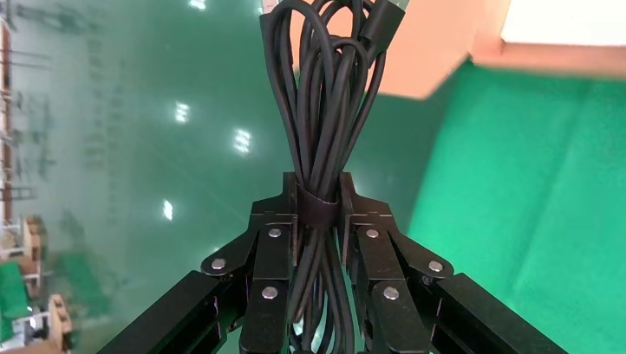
1. How far off is point x=335, y=215 from point x=603, y=255, in cm?
22
2. How far off is point x=335, y=215 from whoever took this picture, in cm?
15
3. Quick one: depth of point x=402, y=312, in cm?
9
